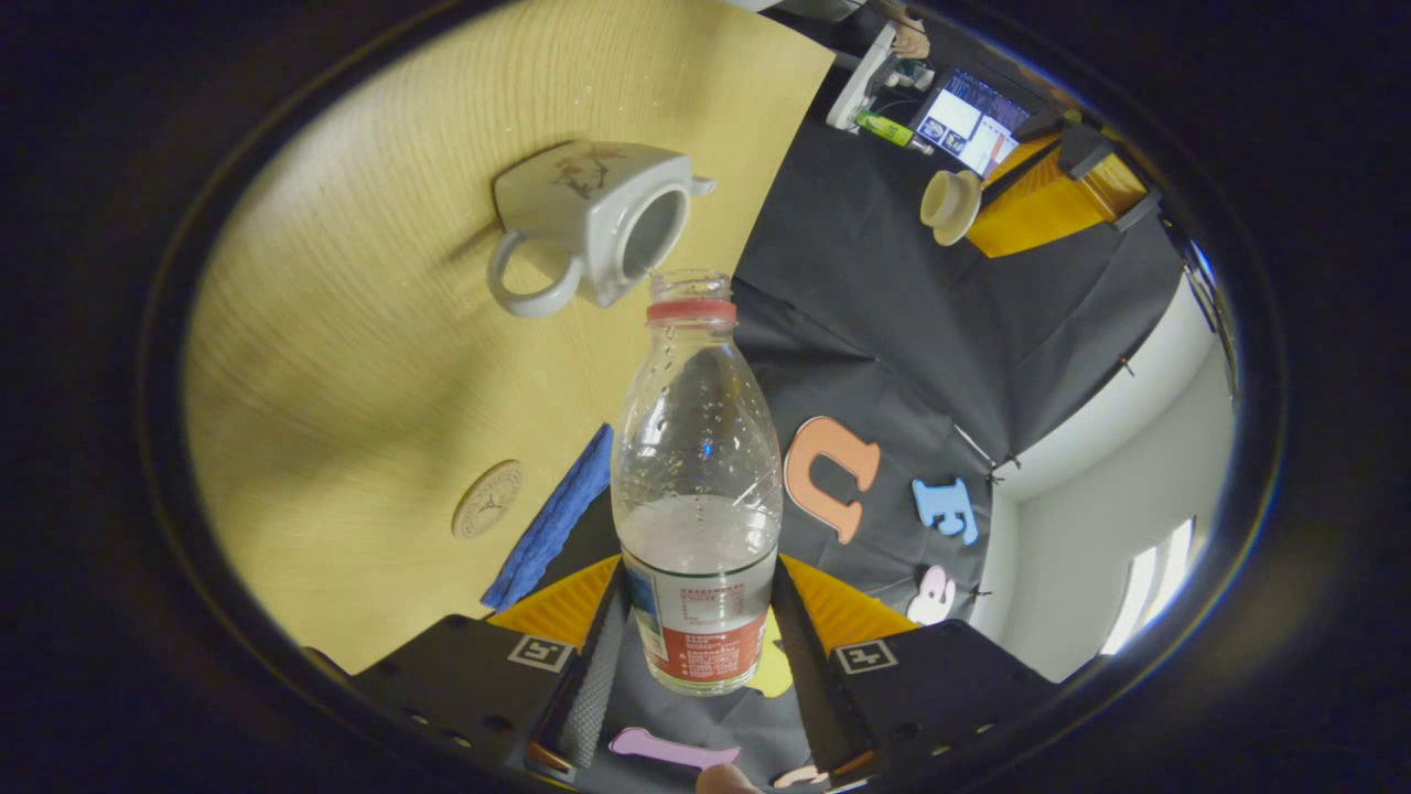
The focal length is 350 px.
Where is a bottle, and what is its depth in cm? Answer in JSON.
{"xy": [698, 478], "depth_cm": 9.9}
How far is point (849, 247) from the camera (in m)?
0.871
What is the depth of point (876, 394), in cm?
109.9
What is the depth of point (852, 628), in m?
0.077
